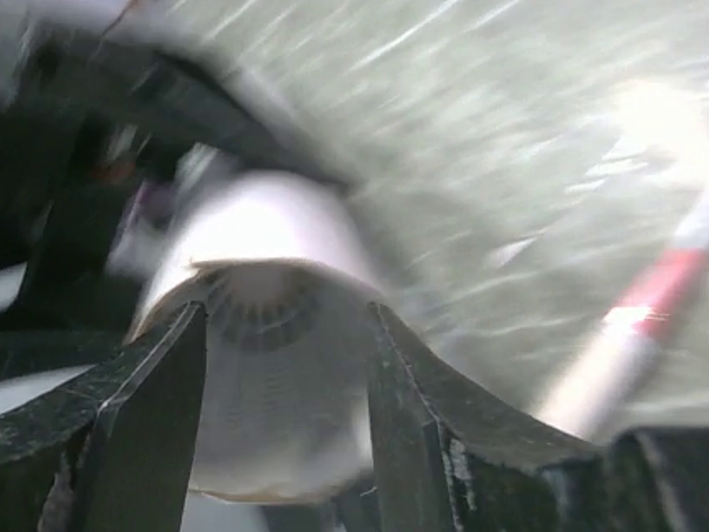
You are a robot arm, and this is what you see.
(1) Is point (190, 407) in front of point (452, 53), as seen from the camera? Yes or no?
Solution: yes
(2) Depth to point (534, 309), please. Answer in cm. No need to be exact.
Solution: 36 centimetres
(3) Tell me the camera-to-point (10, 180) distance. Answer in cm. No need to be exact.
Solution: 18 centimetres
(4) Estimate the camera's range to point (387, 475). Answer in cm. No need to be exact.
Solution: 11 centimetres
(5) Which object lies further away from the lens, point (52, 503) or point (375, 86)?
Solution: point (375, 86)
